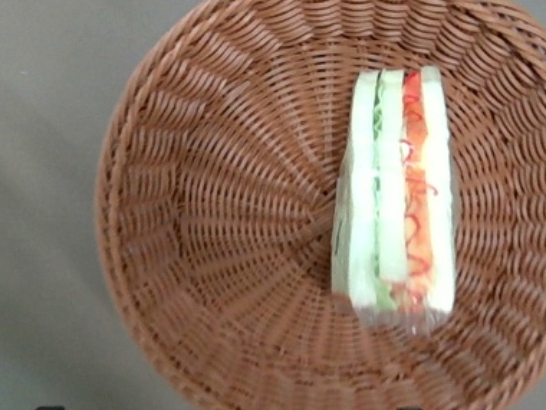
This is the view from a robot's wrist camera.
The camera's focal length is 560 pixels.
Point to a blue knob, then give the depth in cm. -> I can't spot any blue knob.
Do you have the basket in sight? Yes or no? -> Yes
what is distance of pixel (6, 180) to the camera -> Its depth is about 38.8cm.
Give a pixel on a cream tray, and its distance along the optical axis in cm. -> No cream tray in view, so I can't say.
